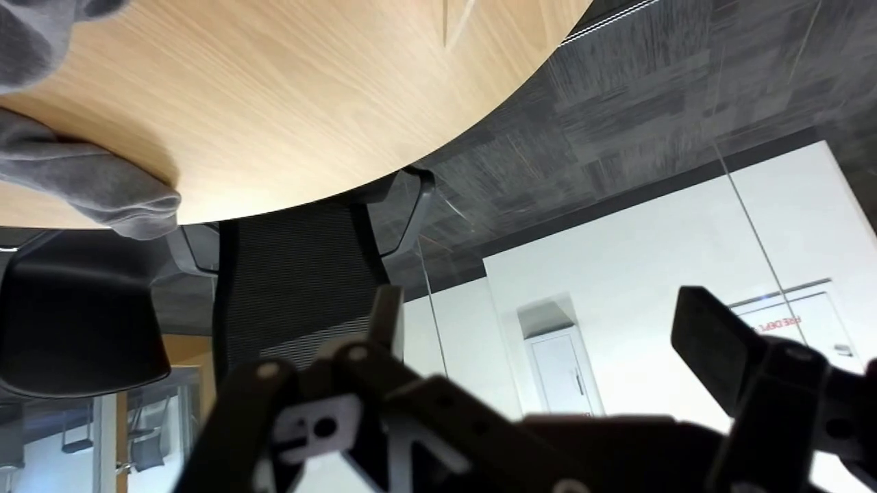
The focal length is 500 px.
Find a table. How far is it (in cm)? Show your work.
Pixel: (309, 102)
Opposite edges: (18, 111), (490, 111)
Size in pixels = 490 - 18 = 472 px
Real size ~ 50.7 cm
Depth = focal length * real size / size in pixels = 500 * 50.7 / 472 = 53.7 cm
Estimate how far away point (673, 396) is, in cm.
299.0
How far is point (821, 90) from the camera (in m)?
2.439
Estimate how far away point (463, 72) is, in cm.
57.7
